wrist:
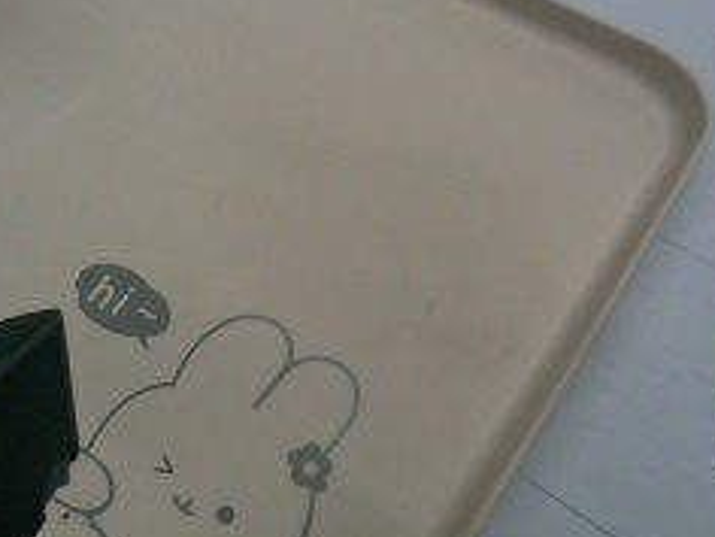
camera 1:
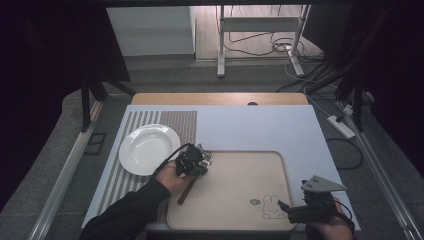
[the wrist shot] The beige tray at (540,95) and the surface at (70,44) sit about 17 centimeters from each other.
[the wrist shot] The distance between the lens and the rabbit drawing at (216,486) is 17 centimeters.
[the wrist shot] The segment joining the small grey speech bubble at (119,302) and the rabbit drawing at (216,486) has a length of 6 centimeters.
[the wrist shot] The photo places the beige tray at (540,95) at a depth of 24 centimeters.
